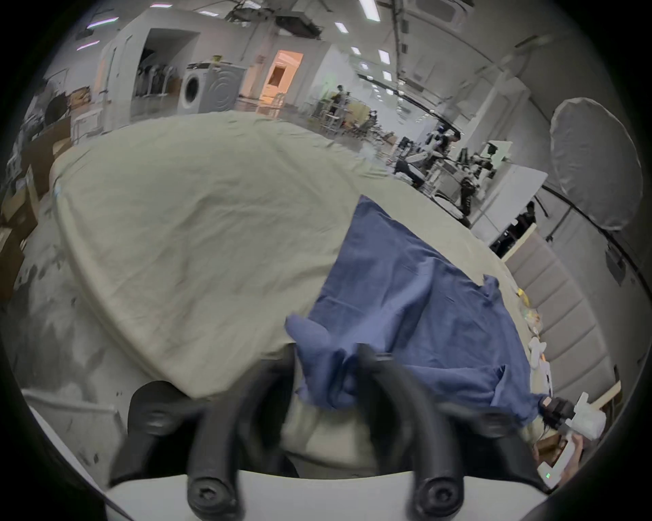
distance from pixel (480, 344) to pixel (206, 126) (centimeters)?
94.6
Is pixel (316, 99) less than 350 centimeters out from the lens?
no
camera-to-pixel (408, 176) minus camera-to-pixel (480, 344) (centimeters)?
311.5
